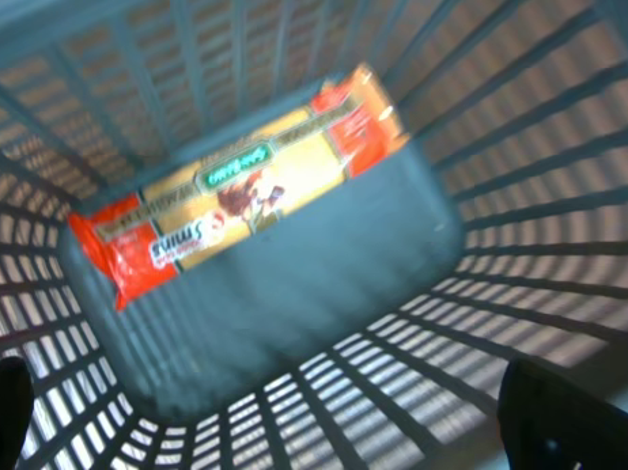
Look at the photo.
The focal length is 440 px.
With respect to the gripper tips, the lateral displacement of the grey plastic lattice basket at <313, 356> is 0.051 metres to the right.
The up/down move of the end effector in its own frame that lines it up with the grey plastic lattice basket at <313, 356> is 0.221 metres down.
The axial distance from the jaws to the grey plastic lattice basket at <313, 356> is 0.250 metres.
